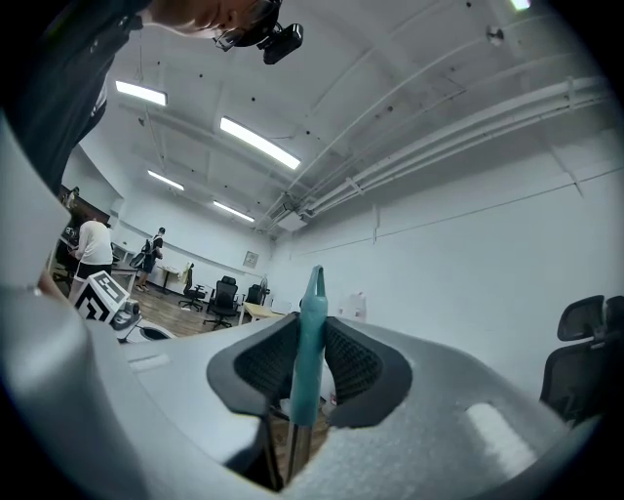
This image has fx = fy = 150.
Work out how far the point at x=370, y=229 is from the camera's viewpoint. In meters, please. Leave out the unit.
2.025

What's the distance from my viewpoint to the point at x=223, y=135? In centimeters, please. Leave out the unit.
208.8

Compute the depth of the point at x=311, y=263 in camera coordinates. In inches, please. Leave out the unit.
116.4

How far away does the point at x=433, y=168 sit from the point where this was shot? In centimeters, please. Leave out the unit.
142.6

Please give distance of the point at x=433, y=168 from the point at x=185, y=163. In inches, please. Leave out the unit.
202.3

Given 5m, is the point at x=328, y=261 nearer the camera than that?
yes

